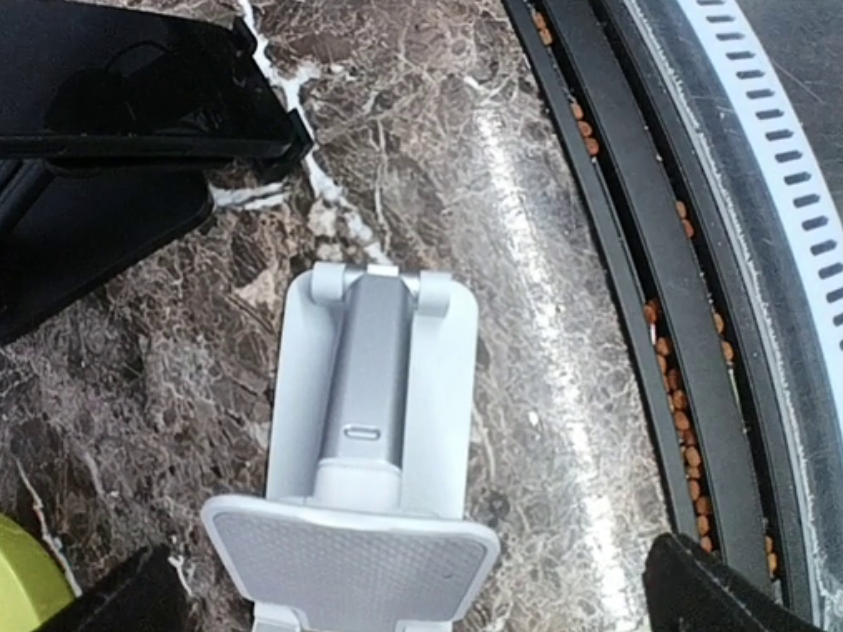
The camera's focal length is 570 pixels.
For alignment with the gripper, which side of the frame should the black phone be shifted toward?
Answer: right
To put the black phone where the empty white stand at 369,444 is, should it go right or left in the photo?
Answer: right
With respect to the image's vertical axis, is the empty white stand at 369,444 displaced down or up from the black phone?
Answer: down
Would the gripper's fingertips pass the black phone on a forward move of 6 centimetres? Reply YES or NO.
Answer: NO
